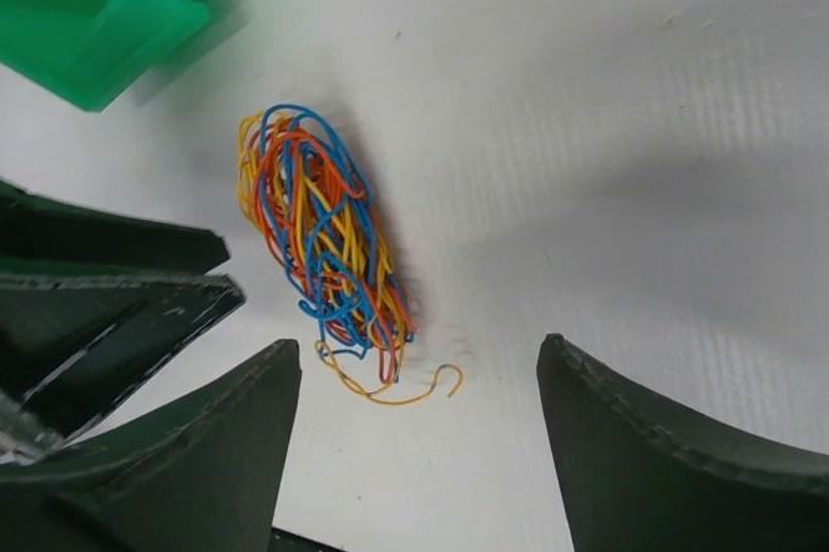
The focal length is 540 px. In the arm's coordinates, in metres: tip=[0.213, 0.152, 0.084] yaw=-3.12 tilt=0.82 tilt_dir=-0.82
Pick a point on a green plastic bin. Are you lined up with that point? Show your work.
Green plastic bin: pixel (79, 10)
Where the gripper would land if lowered vertically: (526, 274)
Offset right in the picture ≈ -0.266 m
Offset up in the picture ≈ 0.115 m
Picture right, in the arm's axes = (cos(yaw), sin(yaw)) = (cos(-3.12), sin(-3.12)) = (-1.000, -0.022)
Picture up, in the arm's axes = (-sin(yaw), cos(yaw)) = (0.022, -1.000)
Move = offset right * picture right + offset up * picture up = -0.266 * (-1.000, -0.022) + 0.115 * (0.022, -1.000) = (0.269, -0.109) m
Goal = tip + move = (0.213, 0.152) + (0.269, -0.109) = (0.482, 0.043) m
Length of the move = sqrt(0.269^2 + (-0.109)^2) = 0.290 m
Lined up (within 0.02 m)? 0.290 >= 0.02, so no
